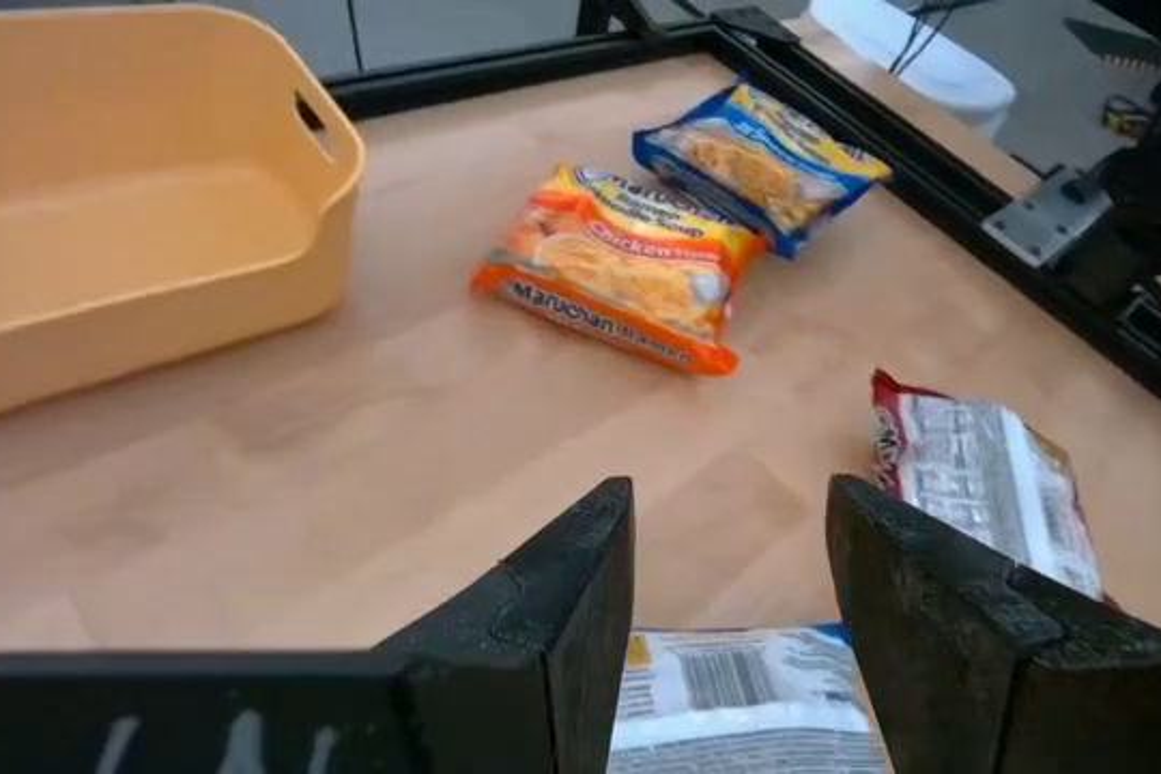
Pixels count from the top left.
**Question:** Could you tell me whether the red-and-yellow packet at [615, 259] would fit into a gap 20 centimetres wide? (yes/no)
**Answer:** yes

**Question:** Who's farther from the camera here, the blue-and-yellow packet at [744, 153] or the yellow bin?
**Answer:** the blue-and-yellow packet

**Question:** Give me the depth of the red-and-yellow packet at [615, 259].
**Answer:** around 35.5 centimetres

